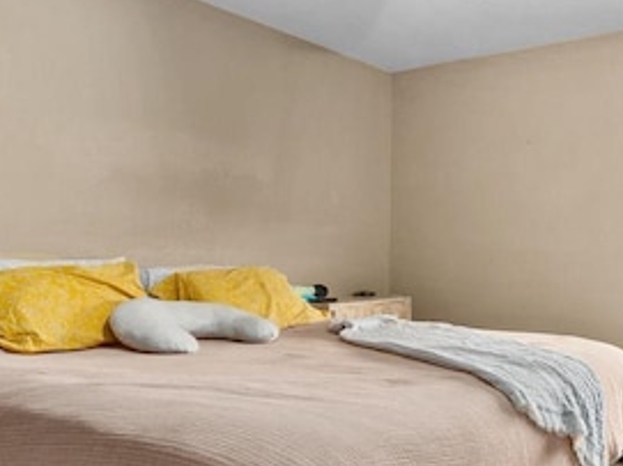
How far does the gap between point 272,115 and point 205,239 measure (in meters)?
0.94

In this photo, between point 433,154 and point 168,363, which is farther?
point 433,154

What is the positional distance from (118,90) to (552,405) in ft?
8.64

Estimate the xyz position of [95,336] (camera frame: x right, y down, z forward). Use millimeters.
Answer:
(-823, 400, 2769)

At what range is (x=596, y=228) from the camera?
4.25 metres

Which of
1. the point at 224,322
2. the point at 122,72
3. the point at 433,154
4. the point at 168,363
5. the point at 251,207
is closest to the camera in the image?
the point at 168,363

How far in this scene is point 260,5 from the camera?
4007 millimetres

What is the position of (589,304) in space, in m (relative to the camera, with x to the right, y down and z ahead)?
(1.74, 0.45, 4.26)

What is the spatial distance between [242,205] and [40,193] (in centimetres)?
124

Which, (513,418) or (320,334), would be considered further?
(320,334)

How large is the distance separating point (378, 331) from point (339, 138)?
7.47ft

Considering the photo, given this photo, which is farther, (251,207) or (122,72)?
(251,207)

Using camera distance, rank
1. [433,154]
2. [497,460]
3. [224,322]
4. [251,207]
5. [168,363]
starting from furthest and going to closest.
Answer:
1. [433,154]
2. [251,207]
3. [224,322]
4. [168,363]
5. [497,460]

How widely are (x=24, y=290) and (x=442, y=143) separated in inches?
126

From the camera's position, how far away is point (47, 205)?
3339 millimetres

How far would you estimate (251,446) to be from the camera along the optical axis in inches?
54.9

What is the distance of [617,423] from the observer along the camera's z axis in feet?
7.93

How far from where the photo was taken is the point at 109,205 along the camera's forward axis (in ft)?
11.8

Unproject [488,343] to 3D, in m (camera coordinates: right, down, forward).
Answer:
(0.65, 0.41, 2.53)

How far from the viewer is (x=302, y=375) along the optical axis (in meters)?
2.15

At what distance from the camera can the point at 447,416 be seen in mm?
1686

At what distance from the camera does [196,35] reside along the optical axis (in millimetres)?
3970

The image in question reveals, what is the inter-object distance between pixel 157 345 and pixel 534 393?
136cm
